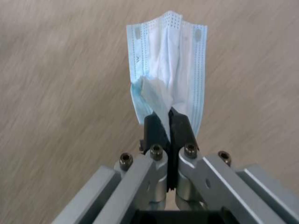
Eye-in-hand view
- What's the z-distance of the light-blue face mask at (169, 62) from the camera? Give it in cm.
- 14.5cm
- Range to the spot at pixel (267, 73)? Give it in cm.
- 24.9cm
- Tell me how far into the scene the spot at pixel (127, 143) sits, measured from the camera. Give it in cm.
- 20.5cm
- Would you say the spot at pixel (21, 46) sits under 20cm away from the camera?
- no
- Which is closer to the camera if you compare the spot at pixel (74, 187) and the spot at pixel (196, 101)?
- the spot at pixel (196, 101)
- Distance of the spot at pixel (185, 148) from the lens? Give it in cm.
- 9.5cm
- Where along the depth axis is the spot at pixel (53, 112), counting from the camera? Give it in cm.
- 24.2cm
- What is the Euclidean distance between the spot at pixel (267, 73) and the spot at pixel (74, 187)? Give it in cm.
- 31.4cm
